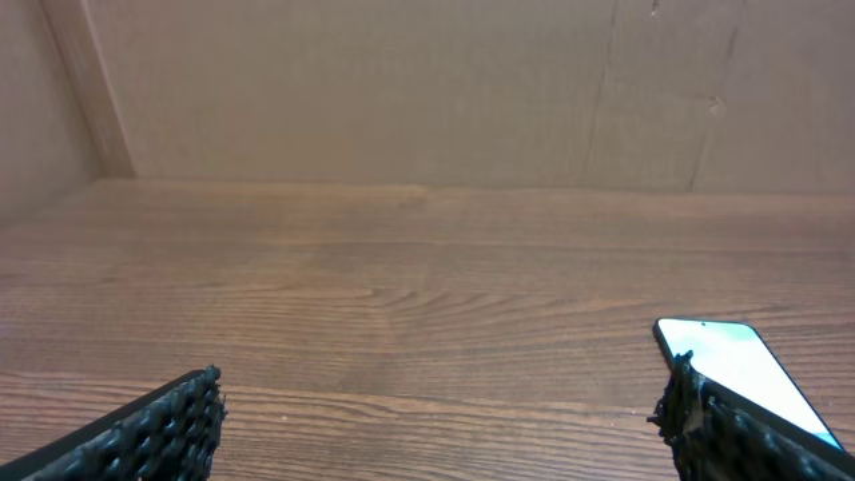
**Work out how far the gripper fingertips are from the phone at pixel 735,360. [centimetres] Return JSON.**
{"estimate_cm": 31.8}

